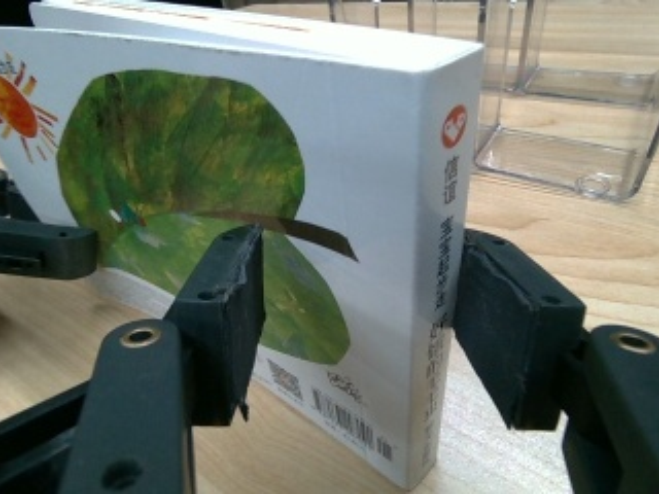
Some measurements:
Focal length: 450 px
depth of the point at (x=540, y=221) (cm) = 21.9
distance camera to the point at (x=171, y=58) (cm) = 8.9
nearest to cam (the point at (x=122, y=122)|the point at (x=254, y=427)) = point at (x=122, y=122)
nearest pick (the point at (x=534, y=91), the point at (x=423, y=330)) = point at (x=423, y=330)
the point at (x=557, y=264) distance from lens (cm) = 19.8
